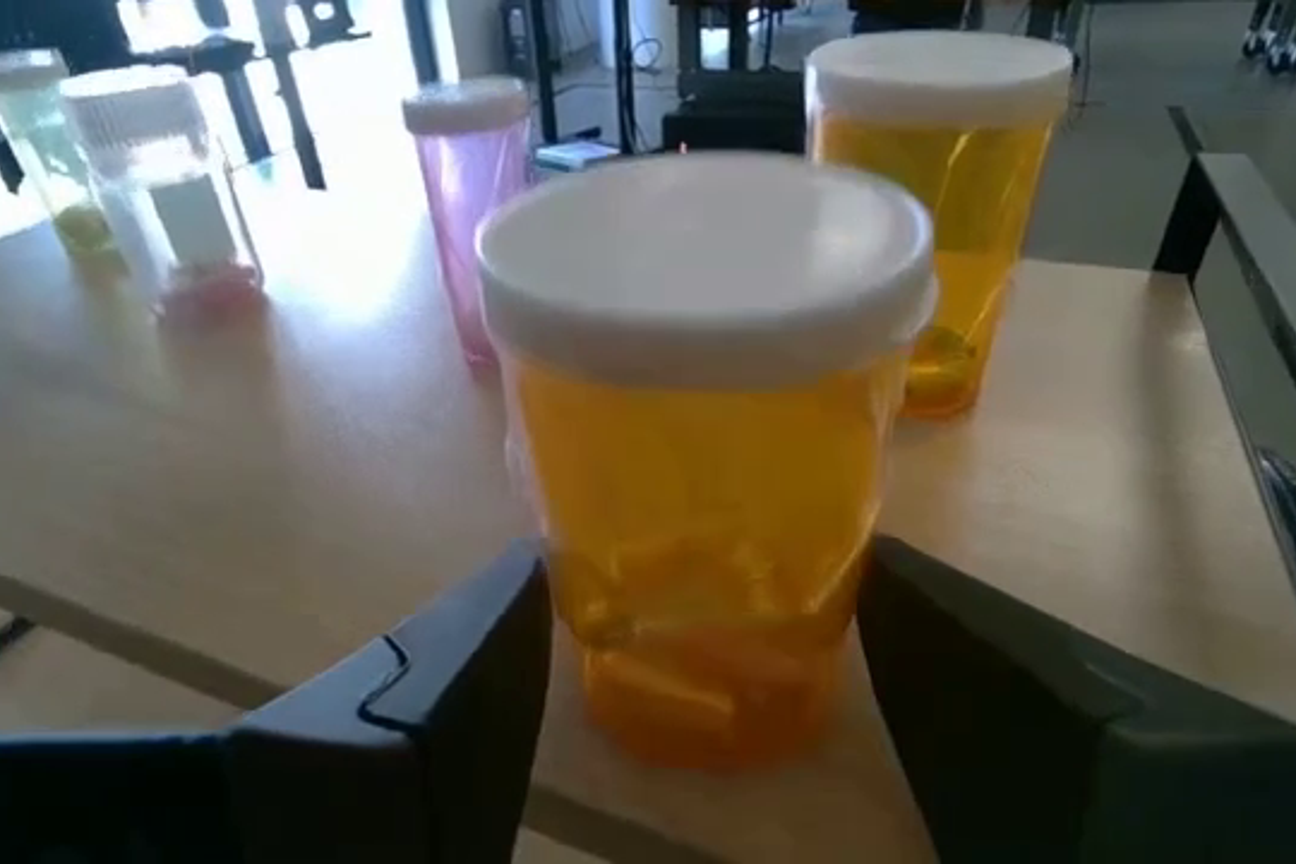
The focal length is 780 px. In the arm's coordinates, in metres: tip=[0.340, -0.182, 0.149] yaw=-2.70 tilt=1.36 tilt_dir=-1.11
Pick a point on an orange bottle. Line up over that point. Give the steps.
Orange bottle: at (711, 483)
Spot straight below the gripper: (718, 565)
Error right in the image: about -0.002 m
Error up in the image: about -0.021 m, ignoring height (the point only appears above the landing spot because of the viewpoint)
Image right, in the arm's axes = (cos(yaw), sin(yaw)) = (cos(-2.70), sin(-2.70)) = (-0.904, -0.427)
Image up, in the arm's axes = (-sin(yaw), cos(yaw)) = (0.427, -0.904)
Move = error right * image right + error up * image up = -0.002 * (-0.904, -0.427) + (-0.021) * (0.427, -0.904) = (-0.007, 0.020) m
Target = tip + move = (0.340, -0.182) + (-0.007, 0.020) = (0.333, -0.162) m
Length of the move = sqrt((-0.007)^2 + 0.020^2) = 0.021 m
Already lined up (within 0.02 m)? 0.021 >= 0.02, so no
